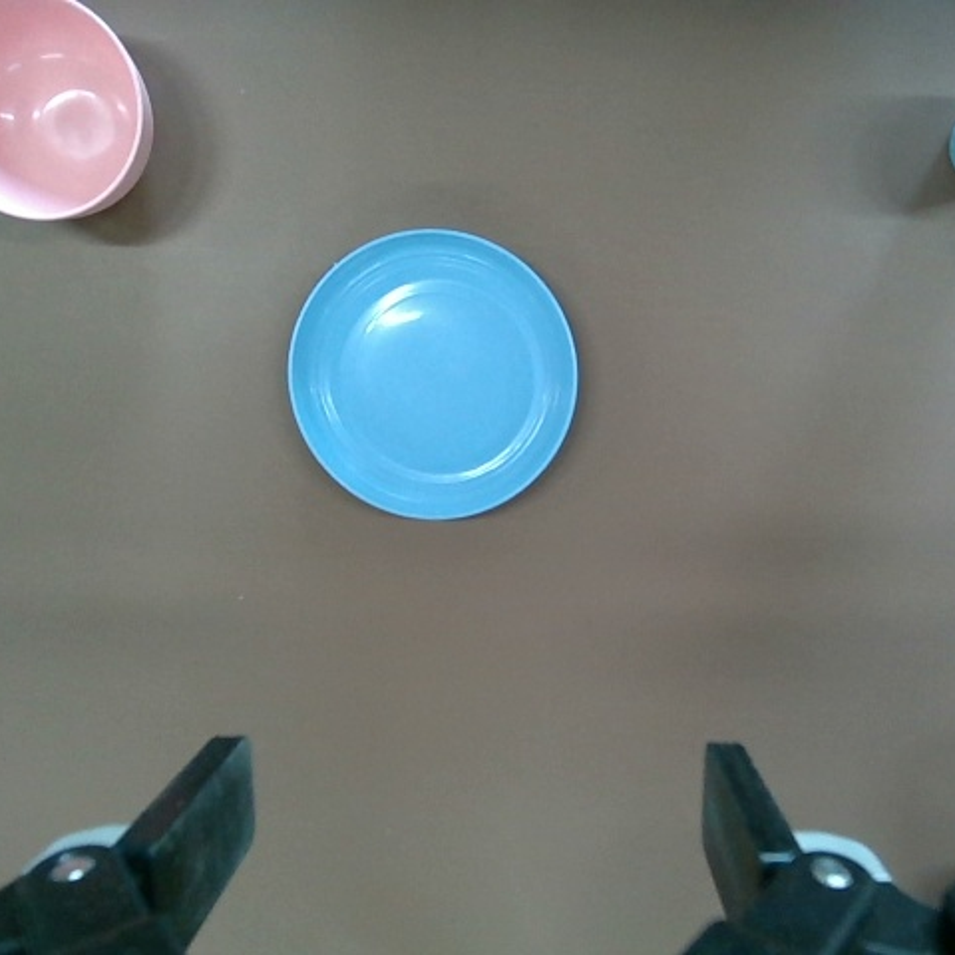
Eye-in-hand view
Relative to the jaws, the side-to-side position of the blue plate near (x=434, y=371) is 5.8cm left.
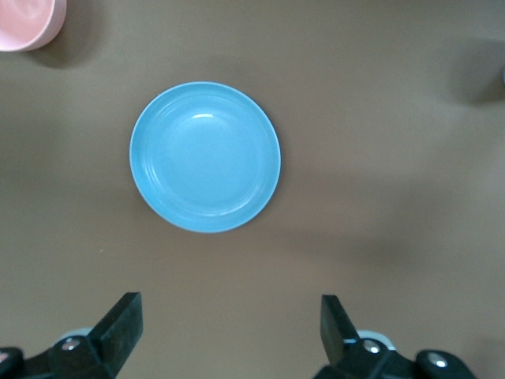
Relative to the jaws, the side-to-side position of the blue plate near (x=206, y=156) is 5.3cm left.
